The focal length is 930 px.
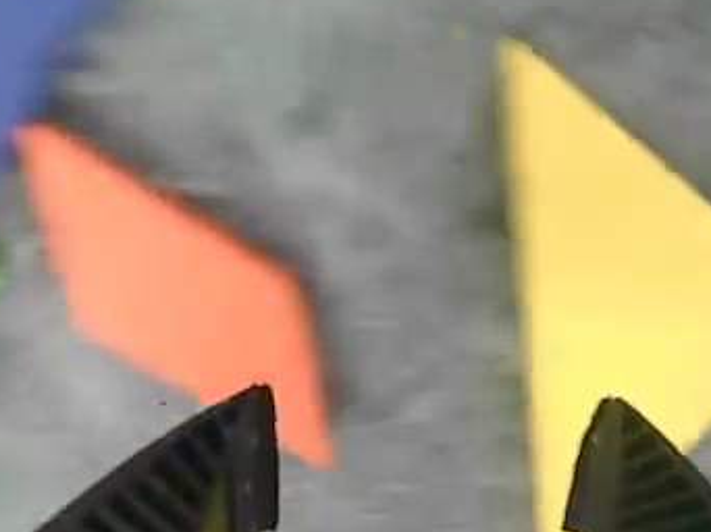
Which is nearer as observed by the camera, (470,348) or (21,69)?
(21,69)

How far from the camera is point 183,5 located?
14.8cm

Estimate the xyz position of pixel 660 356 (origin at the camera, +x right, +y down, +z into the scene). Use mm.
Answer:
(53, 16, 163)

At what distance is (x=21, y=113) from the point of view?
144 millimetres

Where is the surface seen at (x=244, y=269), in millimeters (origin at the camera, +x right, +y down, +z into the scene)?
(-18, 1, 153)

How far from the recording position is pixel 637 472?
0.359 feet

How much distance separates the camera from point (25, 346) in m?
0.17

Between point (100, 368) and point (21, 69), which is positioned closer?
point (21, 69)

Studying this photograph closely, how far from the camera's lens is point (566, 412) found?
0.547 ft

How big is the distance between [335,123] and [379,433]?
58 millimetres

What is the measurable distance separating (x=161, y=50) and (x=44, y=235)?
38 mm

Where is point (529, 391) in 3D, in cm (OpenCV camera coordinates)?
(3.1, 2.3, 16.9)

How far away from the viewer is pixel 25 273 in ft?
0.53

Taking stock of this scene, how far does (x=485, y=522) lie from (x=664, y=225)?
2.59 inches

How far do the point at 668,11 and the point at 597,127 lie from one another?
21 millimetres

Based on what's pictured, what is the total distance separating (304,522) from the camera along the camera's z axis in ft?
0.58

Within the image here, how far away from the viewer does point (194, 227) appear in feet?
0.49

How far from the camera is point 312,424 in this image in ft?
0.53

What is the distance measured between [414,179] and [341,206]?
13 millimetres

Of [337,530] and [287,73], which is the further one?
[337,530]

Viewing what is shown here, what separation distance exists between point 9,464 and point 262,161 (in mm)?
75
